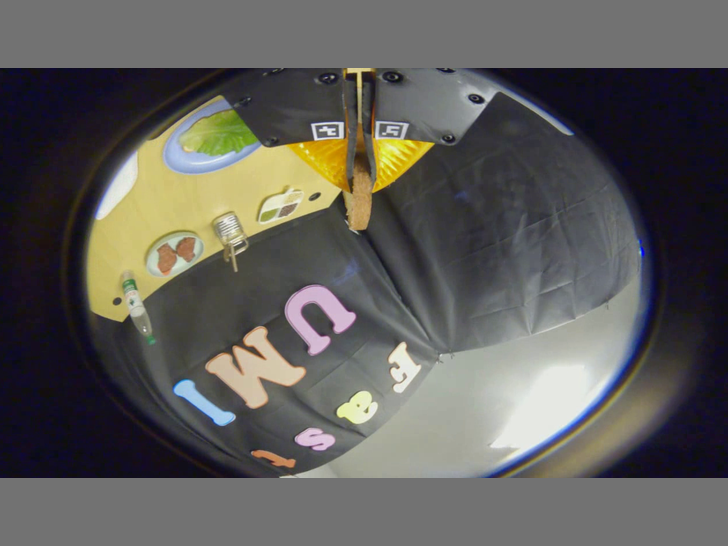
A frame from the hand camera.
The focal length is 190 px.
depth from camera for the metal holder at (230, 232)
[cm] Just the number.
41.4
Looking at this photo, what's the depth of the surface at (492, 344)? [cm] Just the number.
93.5
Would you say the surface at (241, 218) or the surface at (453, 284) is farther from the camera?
surface at (453, 284)
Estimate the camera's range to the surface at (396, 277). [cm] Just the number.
108.7
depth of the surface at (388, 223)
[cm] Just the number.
96.4
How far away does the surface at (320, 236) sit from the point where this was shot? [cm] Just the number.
96.6
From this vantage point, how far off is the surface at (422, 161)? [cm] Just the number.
67.4
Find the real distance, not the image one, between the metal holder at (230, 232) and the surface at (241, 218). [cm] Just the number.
10.1
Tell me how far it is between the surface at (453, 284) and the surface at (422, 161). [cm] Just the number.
71.1
